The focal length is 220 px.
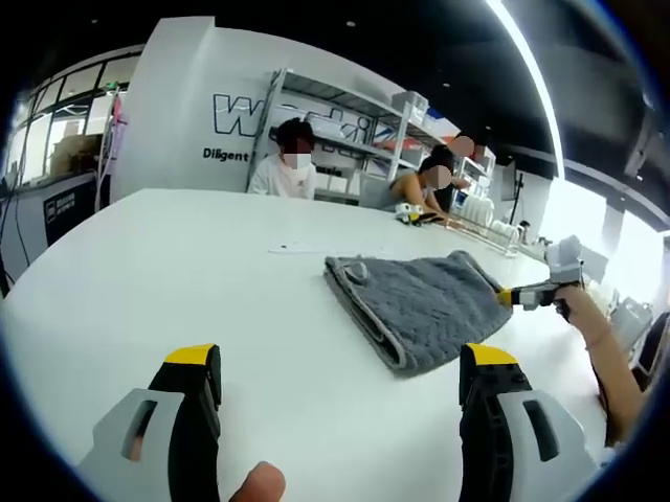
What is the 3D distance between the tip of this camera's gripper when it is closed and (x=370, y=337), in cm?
9.0

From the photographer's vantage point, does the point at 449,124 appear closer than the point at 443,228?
No

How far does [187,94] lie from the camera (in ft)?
4.853

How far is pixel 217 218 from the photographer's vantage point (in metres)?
0.451

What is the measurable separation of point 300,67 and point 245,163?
141.5cm

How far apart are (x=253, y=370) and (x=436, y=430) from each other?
142mm

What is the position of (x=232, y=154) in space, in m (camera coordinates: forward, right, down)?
(2.108, -1.183, -1.087)

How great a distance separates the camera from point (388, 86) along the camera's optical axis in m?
2.656

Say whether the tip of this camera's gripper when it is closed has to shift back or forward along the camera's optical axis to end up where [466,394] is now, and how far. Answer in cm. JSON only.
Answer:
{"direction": "back", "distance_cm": 5.1}

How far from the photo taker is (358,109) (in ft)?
8.114

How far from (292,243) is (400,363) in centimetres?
30.0

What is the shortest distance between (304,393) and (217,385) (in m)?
0.068

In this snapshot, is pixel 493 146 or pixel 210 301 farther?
pixel 493 146

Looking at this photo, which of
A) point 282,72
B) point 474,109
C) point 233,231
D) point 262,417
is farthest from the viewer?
point 474,109

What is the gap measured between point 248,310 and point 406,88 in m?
3.936

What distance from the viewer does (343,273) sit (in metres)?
0.266

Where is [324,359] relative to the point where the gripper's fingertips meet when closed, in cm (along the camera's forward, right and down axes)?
(4.4, -1.0, 3.9)

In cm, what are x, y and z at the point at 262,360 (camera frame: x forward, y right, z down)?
(15.0, -5.9, 8.4)

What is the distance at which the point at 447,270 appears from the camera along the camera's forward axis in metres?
0.332

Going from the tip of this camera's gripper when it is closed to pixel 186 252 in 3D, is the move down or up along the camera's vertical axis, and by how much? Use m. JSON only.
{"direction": "up", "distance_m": 0.049}

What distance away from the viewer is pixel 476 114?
2953 millimetres

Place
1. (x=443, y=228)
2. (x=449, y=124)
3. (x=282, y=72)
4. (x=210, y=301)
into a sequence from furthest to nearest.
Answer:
1. (x=449, y=124)
2. (x=282, y=72)
3. (x=443, y=228)
4. (x=210, y=301)

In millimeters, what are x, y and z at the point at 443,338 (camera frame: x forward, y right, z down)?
(199, 108, 90)

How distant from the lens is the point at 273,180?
122.2 cm

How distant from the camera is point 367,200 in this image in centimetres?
178.5

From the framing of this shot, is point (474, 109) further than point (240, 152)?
Yes

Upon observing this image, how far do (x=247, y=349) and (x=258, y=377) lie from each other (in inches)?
1.14
